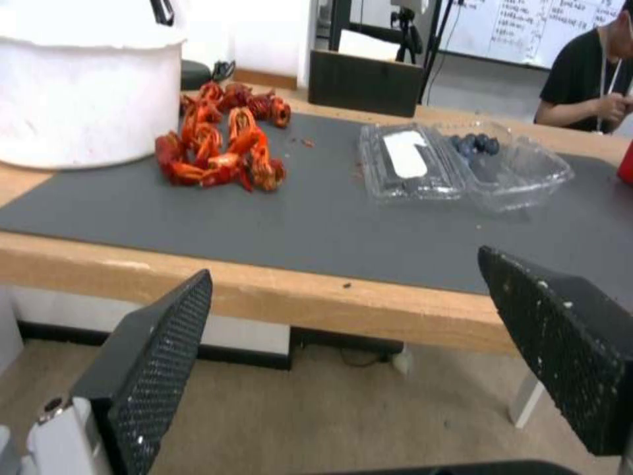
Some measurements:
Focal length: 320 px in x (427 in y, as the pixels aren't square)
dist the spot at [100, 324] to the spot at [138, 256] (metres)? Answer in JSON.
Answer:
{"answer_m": 1.149}
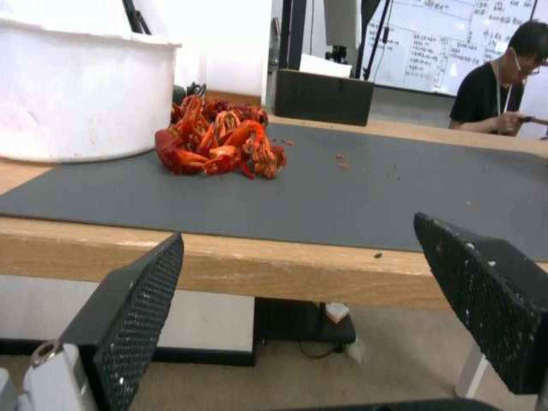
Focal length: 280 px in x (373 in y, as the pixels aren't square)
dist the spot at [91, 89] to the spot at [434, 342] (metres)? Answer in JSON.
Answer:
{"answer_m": 1.468}
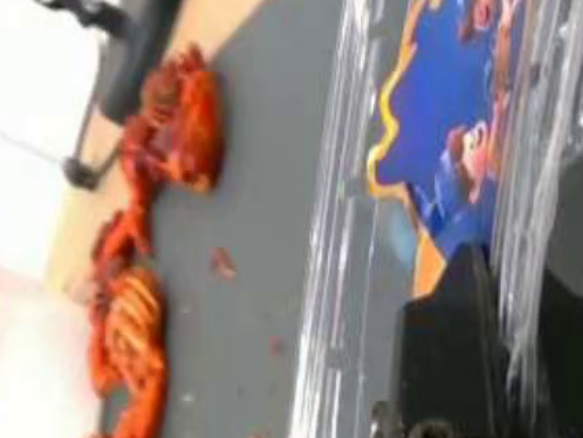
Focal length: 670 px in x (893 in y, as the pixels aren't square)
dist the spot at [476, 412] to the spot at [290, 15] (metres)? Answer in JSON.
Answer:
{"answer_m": 0.333}
